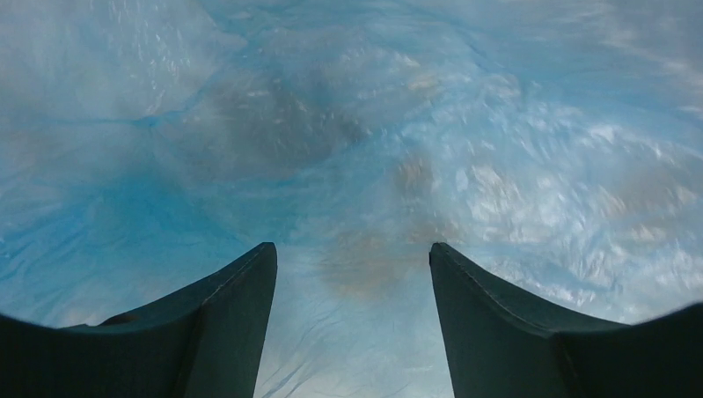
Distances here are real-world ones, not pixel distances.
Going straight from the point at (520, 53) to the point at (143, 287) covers 215 millimeters.
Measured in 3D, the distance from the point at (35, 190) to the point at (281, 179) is 122 millimeters.
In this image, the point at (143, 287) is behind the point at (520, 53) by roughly 38 millimeters.
